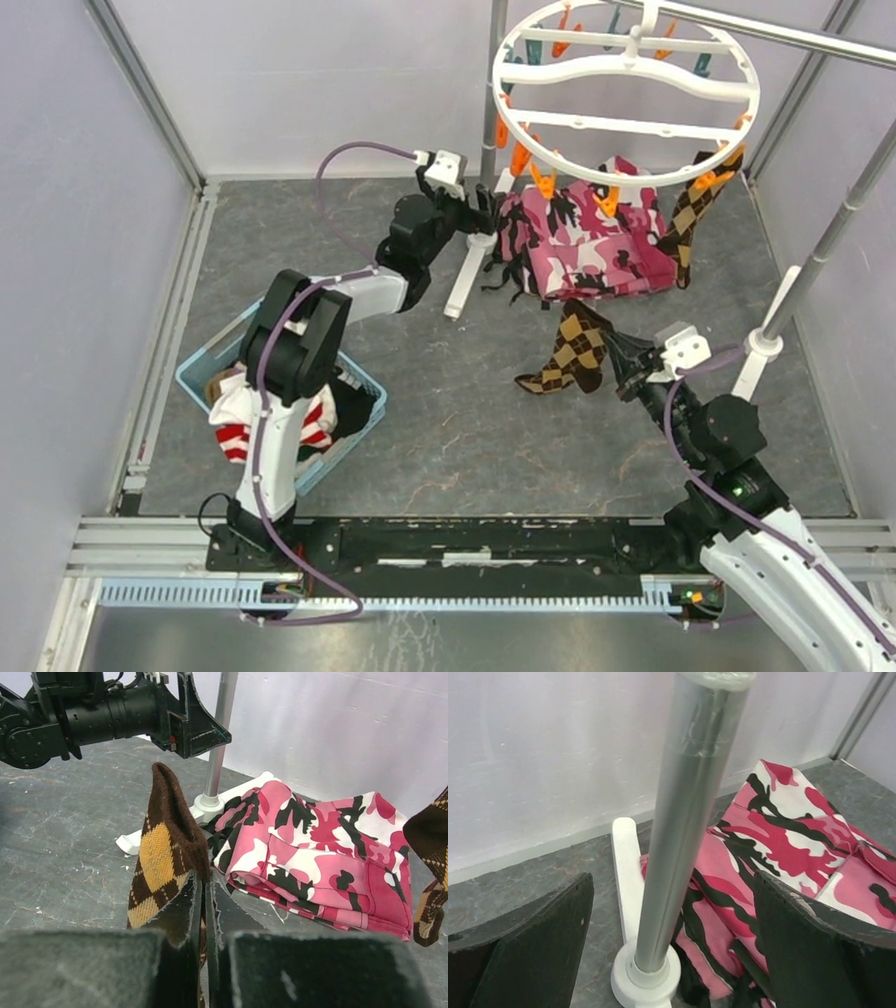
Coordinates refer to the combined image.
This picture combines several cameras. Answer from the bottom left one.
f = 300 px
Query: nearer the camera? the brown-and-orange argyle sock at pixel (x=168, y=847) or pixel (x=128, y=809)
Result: the brown-and-orange argyle sock at pixel (x=168, y=847)
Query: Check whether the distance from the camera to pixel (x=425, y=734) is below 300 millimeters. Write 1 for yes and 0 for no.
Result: 0
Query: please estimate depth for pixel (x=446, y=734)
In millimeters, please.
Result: 528 millimeters
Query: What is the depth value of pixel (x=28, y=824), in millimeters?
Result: 491 millimeters
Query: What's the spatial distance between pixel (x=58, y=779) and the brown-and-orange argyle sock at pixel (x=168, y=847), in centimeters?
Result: 54.7 centimeters
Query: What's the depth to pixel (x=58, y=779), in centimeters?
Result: 59.5 centimeters
